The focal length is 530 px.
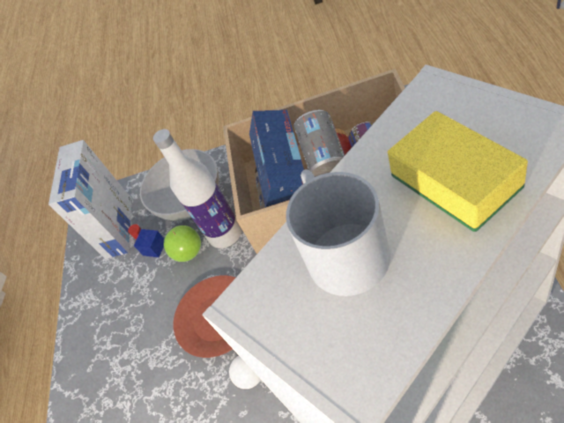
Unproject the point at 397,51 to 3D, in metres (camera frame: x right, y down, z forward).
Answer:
(0.556, -0.768, 2.565)

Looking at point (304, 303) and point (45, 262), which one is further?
point (45, 262)

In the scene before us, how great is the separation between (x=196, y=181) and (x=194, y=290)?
228mm

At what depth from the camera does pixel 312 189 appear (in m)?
0.49

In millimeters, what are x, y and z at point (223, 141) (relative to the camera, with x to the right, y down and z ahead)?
(-278, -332, 2534)

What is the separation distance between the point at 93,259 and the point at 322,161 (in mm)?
570

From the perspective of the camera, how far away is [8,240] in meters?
2.54

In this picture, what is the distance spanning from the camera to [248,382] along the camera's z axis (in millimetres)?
881

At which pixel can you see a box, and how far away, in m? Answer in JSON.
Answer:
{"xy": [92, 200], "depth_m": 1.073}

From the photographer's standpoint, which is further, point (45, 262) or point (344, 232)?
point (45, 262)

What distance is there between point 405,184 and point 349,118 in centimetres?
65.1

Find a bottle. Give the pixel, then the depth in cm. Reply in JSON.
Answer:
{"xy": [199, 194], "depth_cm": 97.2}

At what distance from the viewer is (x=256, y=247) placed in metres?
1.06

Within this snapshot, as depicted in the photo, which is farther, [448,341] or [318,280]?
[448,341]

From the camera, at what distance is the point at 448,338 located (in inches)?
23.17

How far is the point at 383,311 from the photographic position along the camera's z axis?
48.2 centimetres

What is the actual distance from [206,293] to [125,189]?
0.40m

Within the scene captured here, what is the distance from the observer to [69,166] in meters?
1.07

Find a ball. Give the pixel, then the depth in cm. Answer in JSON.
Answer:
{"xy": [242, 374], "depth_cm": 87.8}

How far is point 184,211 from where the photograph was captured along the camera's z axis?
1097mm

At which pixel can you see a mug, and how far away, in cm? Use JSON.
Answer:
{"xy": [337, 222], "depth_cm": 53.9}
